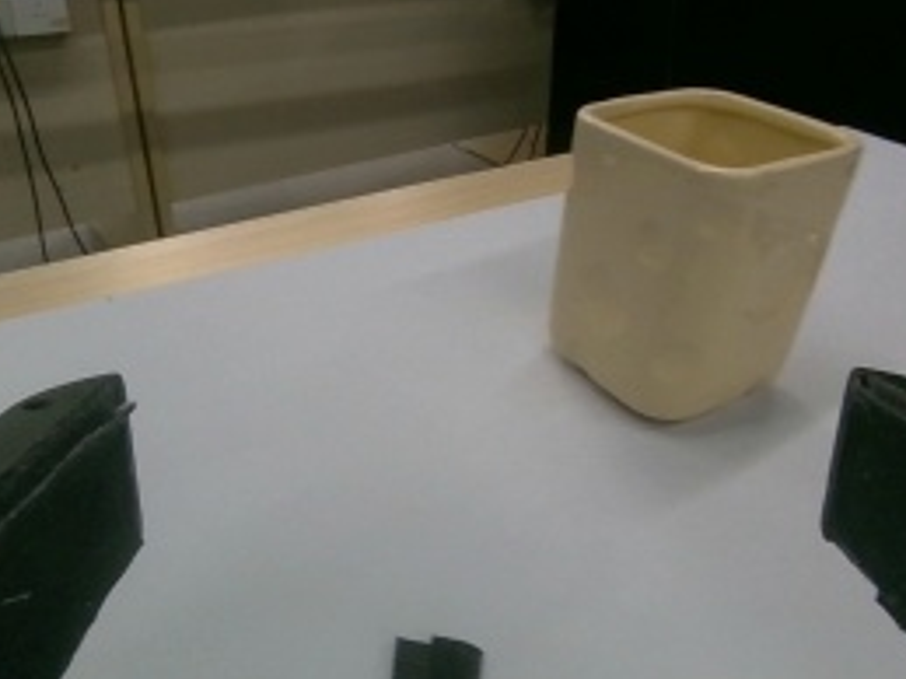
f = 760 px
**Question:** Width of the cup located at (711,173) please.
**Answer:** roughly 9.6 centimetres

**Question:** what is distance of the cup located at (711,173) to the camera
**Answer:** roughly 24.1 centimetres

